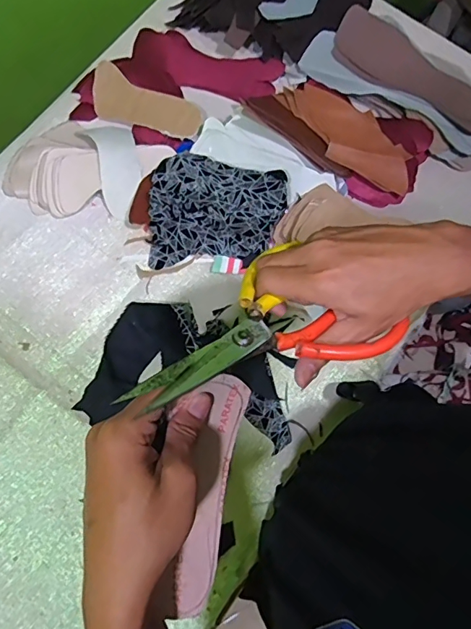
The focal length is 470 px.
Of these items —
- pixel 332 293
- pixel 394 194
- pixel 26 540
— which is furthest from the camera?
pixel 394 194

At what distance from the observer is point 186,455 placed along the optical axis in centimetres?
27.4

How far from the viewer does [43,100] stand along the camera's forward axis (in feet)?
3.045

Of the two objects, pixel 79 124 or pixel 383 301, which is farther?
pixel 79 124

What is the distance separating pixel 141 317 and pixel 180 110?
0.962ft

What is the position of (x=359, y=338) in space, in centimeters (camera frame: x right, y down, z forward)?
(8.4, 1.6, 31.8)

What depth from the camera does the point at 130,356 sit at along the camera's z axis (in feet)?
1.947

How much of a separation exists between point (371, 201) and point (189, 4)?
0.400 meters

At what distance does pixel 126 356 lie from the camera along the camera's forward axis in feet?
1.943

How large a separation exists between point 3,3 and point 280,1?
506 millimetres

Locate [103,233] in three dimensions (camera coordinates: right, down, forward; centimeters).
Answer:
(-17.7, -10.8, 62.9)

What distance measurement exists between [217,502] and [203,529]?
2.0 cm

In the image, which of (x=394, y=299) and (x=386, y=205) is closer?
(x=394, y=299)

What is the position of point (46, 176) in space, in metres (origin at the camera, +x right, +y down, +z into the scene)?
(-0.253, -0.184, 0.628)

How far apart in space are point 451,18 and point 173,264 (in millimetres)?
884

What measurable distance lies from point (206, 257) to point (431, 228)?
0.351m

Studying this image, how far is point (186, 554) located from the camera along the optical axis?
12.37 inches

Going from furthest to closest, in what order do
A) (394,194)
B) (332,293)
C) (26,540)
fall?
1. (394,194)
2. (26,540)
3. (332,293)

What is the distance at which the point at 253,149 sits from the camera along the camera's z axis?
2.078 feet

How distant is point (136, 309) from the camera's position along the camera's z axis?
594mm

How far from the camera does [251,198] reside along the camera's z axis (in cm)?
59.0

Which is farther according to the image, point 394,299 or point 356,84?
point 356,84

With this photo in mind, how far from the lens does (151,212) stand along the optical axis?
0.603 metres
